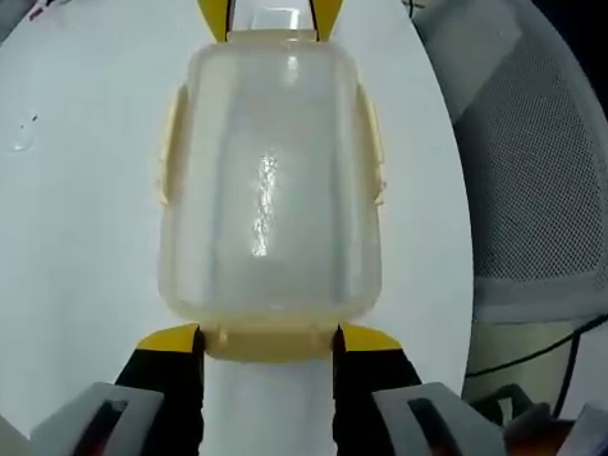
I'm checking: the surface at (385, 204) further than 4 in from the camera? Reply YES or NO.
YES
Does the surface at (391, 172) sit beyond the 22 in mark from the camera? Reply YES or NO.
NO
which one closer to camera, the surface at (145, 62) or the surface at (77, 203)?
The surface at (77, 203)
